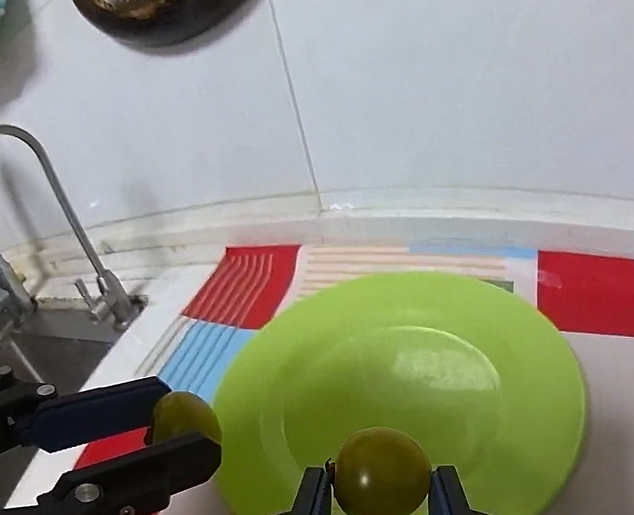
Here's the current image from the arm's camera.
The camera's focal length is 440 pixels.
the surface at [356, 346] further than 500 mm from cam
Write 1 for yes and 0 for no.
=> 0
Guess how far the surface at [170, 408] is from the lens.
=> Approx. 146 mm
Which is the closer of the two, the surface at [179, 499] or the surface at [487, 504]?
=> The surface at [487, 504]
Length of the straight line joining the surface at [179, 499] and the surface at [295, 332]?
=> Approx. 135 mm
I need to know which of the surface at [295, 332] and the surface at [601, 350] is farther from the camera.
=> The surface at [295, 332]
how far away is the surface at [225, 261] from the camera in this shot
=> Approx. 422 mm
